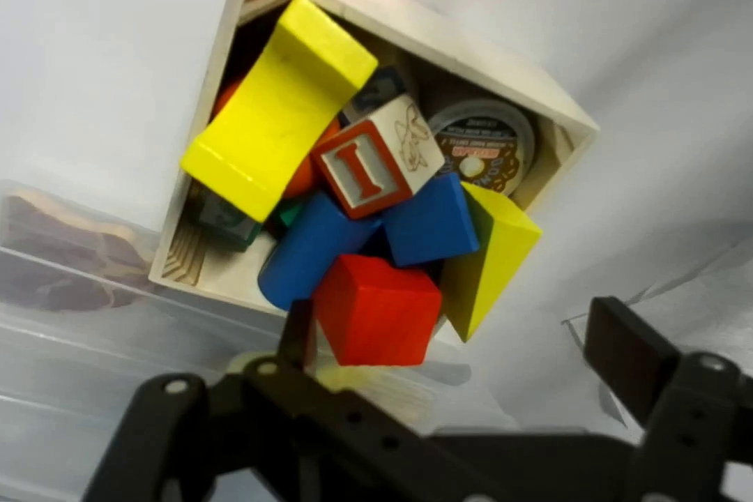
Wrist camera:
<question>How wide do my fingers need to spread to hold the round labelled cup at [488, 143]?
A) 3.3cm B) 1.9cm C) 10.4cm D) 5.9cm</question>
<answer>A) 3.3cm</answer>
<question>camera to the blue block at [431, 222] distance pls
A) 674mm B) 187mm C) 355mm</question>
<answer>B) 187mm</answer>
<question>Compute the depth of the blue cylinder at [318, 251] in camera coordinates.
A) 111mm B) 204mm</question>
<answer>B) 204mm</answer>
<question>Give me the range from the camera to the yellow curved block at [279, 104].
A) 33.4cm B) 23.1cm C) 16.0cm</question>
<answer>C) 16.0cm</answer>
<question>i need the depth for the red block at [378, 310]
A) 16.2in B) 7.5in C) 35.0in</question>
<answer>B) 7.5in</answer>
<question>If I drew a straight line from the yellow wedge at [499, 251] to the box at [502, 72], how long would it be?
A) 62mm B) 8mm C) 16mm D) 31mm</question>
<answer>A) 62mm</answer>
